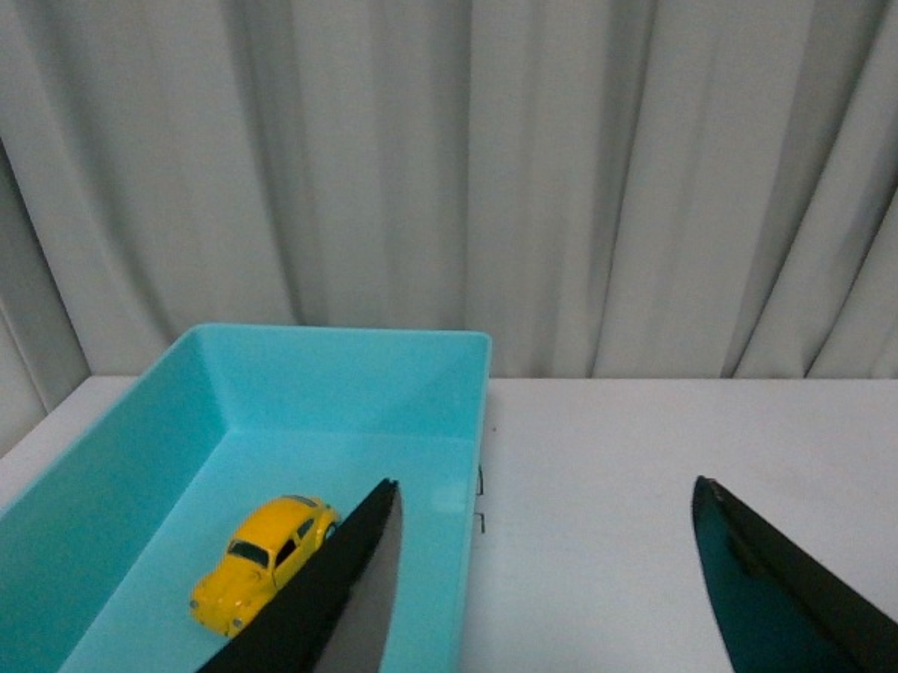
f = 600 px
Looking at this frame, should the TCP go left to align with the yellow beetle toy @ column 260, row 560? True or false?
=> true
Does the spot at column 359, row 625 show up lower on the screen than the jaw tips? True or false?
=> True.
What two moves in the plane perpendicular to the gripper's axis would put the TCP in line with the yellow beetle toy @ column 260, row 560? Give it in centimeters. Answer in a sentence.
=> The in-plane displacement from the gripper axis to the yellow beetle toy @ column 260, row 560 amounts to 14.1 cm left and 21.3 cm down.
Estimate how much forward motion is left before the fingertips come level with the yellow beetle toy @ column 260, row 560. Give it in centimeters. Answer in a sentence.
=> The approach-axis offset between the TCP and the yellow beetle toy @ column 260, row 560 is 17.1 cm.
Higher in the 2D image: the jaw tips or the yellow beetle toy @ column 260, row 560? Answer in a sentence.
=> In the 2D image, the jaw tips appear higher than the yellow beetle toy @ column 260, row 560.
